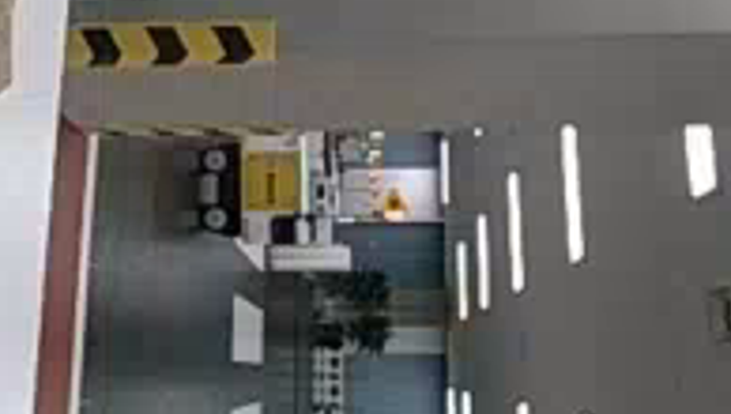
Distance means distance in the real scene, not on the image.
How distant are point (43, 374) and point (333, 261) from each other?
6.41 meters

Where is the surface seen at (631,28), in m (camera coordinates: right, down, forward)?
(0.675, -0.465, 2.198)

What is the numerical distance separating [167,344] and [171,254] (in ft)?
1.70

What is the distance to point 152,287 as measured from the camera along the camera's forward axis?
4.26 metres

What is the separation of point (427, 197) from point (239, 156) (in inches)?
260.79

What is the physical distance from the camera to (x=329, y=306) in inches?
481.81

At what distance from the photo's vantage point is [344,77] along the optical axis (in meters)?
2.42

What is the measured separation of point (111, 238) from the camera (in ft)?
11.77

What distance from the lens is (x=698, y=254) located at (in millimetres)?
4287

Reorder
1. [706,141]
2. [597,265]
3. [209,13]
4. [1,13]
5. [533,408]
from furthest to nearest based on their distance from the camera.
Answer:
[533,408] > [597,265] > [706,141] > [209,13] > [1,13]

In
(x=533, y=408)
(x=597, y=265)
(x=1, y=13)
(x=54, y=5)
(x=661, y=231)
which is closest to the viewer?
(x=1, y=13)

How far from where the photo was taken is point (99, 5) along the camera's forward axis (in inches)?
86.26

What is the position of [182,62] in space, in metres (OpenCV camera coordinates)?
(-0.517, -0.408, 2.241)

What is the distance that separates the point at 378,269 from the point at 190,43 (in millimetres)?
10296

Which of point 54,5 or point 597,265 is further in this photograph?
point 597,265

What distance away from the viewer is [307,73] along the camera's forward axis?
2387mm

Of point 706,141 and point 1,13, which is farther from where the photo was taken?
point 706,141

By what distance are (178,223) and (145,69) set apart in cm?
264.6

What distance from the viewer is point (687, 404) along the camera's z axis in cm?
446.1

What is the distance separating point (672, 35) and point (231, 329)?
16.530 ft

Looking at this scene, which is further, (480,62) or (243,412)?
(243,412)

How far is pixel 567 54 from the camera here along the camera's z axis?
2307 millimetres

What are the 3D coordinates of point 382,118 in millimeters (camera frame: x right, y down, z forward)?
(46, -303, 2810)
